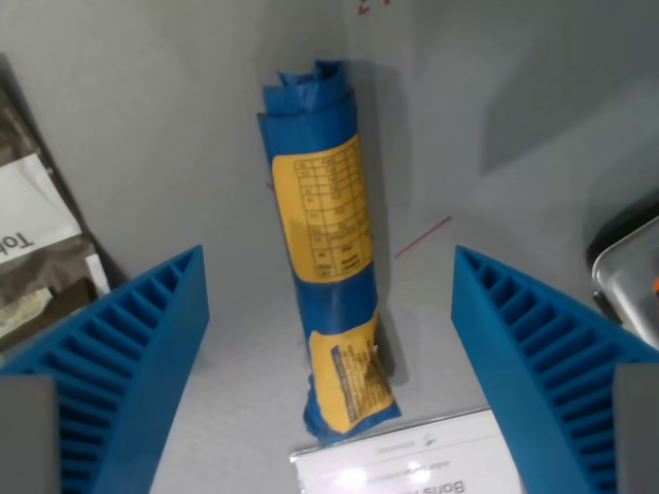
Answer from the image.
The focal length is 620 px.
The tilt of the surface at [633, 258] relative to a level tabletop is 24 degrees.
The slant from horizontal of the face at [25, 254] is 4 degrees.
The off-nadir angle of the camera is 21 degrees.
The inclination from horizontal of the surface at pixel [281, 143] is 44 degrees.
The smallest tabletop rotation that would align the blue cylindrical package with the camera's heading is 8 degrees.
